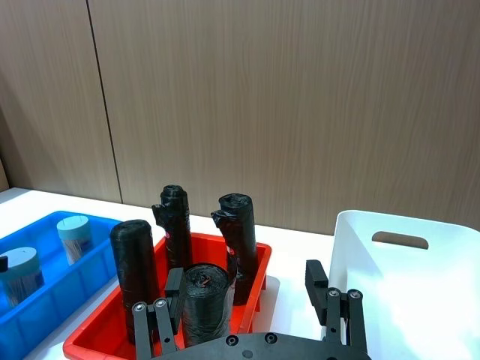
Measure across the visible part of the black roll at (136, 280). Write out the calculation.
Physical size ≈ 4.1 cm
Endpoints: (119, 283), (156, 278)
Size in the image = sqrt((156 - 119)^2 + (283 - 278)^2) = 37 px
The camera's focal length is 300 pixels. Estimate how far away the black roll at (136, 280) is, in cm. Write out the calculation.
Distance = focal length * physical size / size in the image = 300 * 4.1 / 37 = 33.2 cm
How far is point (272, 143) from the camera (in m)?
0.59
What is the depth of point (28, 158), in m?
0.81
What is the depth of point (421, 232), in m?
0.44
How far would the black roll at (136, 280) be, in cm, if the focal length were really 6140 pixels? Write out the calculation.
Distance = focal length * physical size / size in the image = 6140 * 4.1 / 37 = 680.4 cm
